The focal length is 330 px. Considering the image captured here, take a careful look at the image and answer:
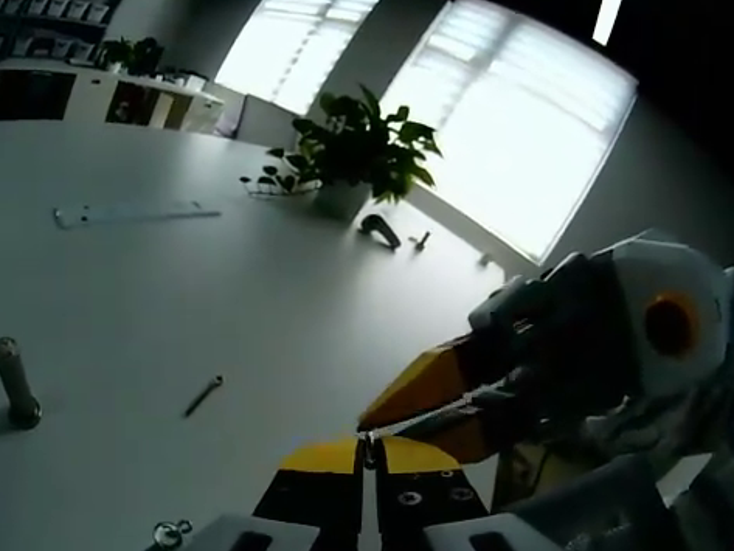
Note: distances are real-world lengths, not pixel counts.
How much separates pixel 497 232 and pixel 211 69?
3962 mm

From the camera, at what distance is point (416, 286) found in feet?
2.434

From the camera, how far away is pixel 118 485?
0.422 ft

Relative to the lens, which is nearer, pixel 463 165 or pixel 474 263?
pixel 474 263

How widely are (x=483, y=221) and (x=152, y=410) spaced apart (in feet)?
8.000

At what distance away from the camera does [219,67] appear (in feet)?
10.825

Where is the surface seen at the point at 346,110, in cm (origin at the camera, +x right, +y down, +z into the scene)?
(-5.1, -42.7, 78.0)

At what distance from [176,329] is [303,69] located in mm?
3420

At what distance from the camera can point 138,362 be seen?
0.217 meters

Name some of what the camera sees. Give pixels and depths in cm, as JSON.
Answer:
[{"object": "loose cotter pin", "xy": [202, 396], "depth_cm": 23.0}, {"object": "potted plant", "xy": [349, 162], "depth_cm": 78.9}]

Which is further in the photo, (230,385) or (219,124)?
(219,124)

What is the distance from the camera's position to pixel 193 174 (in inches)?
24.81

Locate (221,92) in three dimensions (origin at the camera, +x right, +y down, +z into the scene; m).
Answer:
(-1.779, -2.291, 3.336)

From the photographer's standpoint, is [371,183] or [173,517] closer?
[173,517]

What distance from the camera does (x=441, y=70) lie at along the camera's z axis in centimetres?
227.6

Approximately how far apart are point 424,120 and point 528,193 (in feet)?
3.242

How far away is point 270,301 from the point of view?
39.8 cm

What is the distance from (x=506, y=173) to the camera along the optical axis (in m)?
2.219
